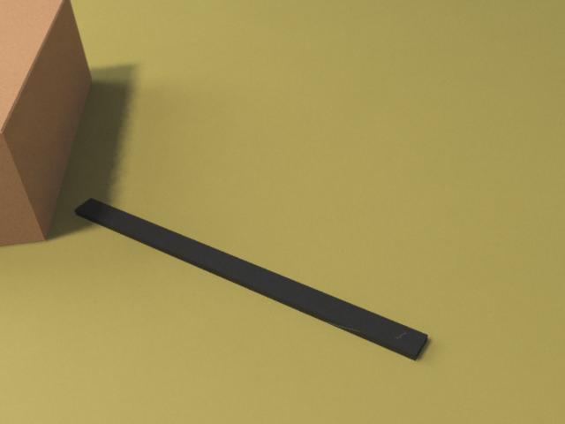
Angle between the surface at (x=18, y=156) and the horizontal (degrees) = 90
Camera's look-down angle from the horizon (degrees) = 38
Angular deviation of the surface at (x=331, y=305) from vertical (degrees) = 90
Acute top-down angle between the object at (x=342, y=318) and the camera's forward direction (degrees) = 54
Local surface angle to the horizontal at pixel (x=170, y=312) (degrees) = 0
